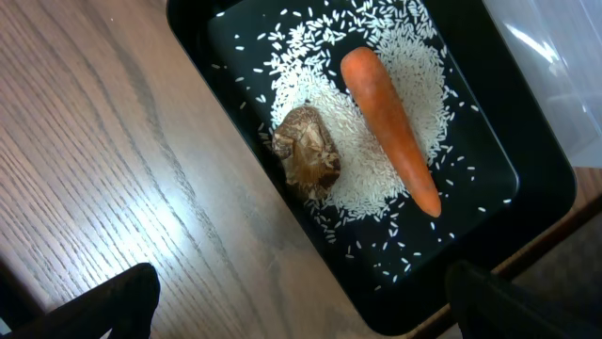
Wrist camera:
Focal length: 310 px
- in camera coordinates (x right, y down, z forward), what is the position of the smooth tapered orange carrot? use cm.
= (4.4, -6.2, 21.0)
